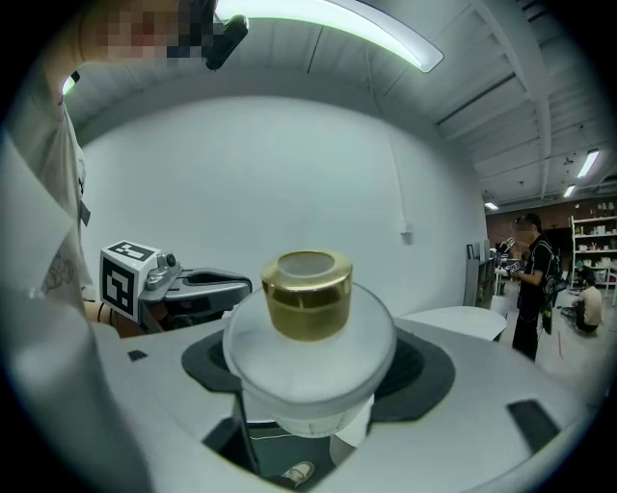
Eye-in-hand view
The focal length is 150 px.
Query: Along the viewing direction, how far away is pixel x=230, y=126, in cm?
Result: 58.0 cm or so.
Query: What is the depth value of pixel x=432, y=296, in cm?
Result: Maybe 85.5 cm.
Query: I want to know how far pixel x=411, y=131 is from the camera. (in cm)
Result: 85.6 cm from the camera.
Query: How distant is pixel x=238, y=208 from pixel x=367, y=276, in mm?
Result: Estimated: 709 mm.
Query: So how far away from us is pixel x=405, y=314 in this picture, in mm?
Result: The camera is 790 mm from pixel x=405, y=314.
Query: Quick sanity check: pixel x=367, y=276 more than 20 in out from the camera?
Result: yes
